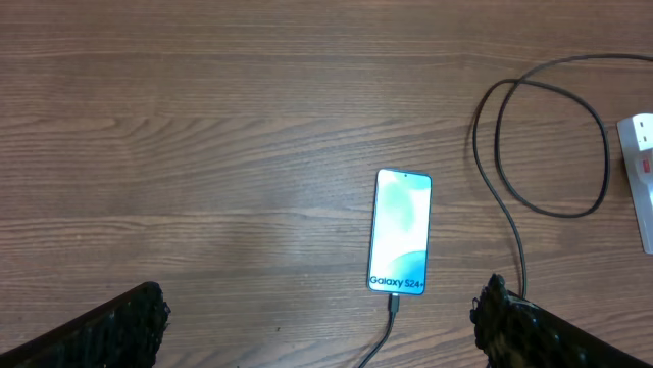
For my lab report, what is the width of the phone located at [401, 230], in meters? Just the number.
0.074
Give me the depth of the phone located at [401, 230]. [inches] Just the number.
17.1
